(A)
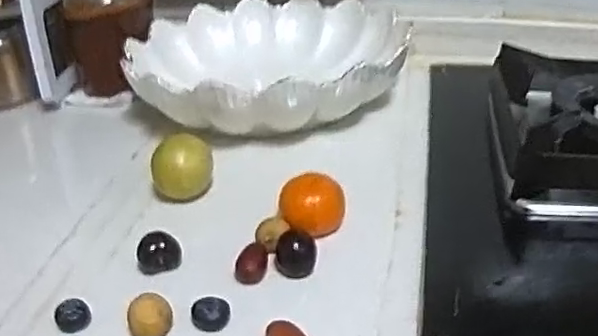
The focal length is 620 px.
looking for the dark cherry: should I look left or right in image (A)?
left

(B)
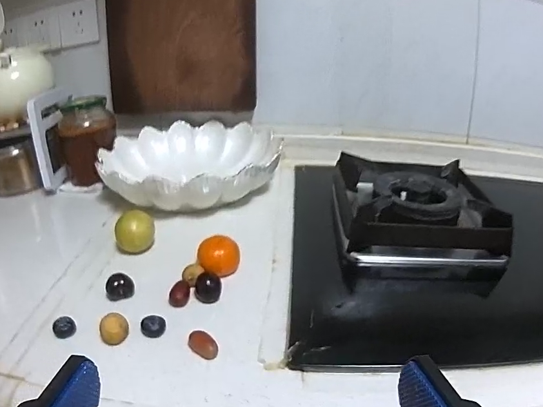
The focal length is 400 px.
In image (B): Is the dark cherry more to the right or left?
left

